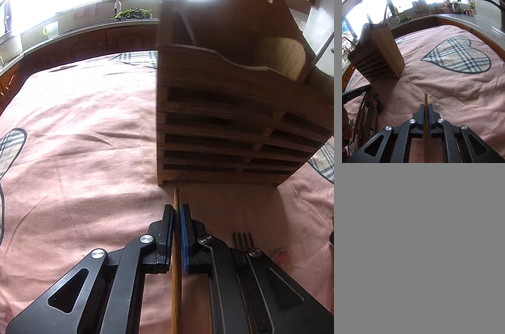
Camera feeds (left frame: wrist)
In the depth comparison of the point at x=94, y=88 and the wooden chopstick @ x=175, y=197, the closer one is the wooden chopstick @ x=175, y=197.
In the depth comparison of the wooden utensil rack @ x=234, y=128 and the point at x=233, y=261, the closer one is the point at x=233, y=261.
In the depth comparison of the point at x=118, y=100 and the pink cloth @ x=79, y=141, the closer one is the pink cloth @ x=79, y=141.
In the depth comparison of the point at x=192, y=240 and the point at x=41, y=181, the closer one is the point at x=192, y=240.
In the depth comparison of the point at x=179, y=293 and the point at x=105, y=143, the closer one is the point at x=179, y=293.
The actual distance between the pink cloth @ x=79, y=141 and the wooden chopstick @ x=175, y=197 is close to 0.126 m.
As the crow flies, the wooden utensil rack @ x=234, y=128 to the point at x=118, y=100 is 0.178 m.
